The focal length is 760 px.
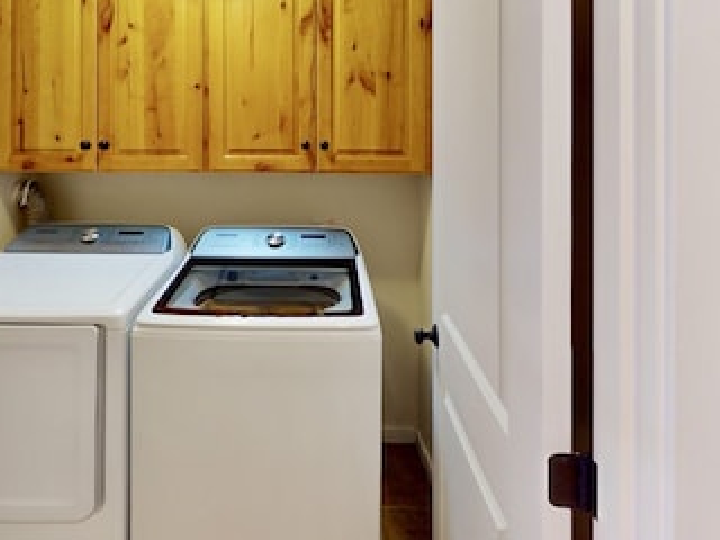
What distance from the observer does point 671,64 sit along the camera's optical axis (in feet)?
2.44

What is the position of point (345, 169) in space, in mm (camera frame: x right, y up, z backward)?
(-64, 401, -3024)

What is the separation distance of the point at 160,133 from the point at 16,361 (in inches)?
46.8

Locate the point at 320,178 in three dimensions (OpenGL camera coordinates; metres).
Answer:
(-0.18, 0.41, -3.40)

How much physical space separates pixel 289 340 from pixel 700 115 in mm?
1547

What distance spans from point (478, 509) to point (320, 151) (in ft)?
6.22

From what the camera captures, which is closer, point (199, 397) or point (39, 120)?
point (199, 397)

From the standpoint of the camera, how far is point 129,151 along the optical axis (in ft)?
9.78

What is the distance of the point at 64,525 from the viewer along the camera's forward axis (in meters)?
2.18

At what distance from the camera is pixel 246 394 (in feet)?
7.10

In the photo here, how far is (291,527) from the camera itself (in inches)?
86.8

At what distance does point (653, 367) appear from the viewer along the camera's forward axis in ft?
2.54

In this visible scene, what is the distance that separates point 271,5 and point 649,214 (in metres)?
2.48

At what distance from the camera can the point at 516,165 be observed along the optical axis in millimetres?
1061

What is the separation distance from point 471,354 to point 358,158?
169 cm

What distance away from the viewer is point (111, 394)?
85.7 inches

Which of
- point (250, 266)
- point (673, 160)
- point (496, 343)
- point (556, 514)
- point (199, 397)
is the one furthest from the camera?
point (250, 266)

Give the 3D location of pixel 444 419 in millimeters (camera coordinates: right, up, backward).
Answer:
(197, -357, -1827)

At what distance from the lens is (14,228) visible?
3.19m

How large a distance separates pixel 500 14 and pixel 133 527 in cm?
179

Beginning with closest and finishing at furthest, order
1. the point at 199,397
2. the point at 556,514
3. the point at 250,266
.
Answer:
1. the point at 556,514
2. the point at 199,397
3. the point at 250,266

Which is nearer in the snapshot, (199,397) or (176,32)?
(199,397)

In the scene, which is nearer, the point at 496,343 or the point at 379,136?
the point at 496,343
